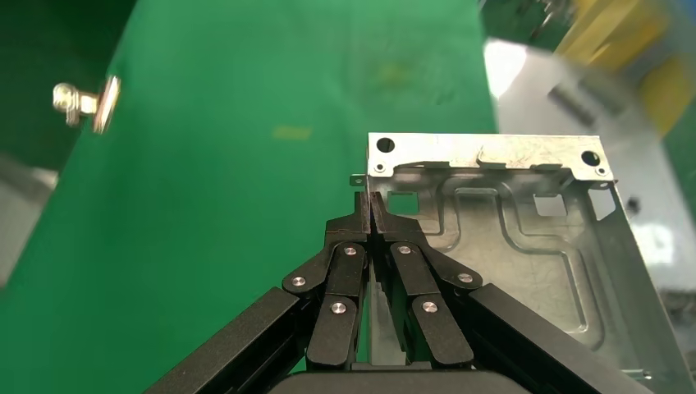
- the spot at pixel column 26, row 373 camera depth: 10.7 inches.
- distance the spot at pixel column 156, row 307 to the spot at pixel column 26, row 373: 3.8 inches.
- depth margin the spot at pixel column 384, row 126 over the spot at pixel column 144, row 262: 4.6 inches.
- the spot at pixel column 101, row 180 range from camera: 13.3 inches.
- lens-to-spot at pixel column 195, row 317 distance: 12.2 inches.
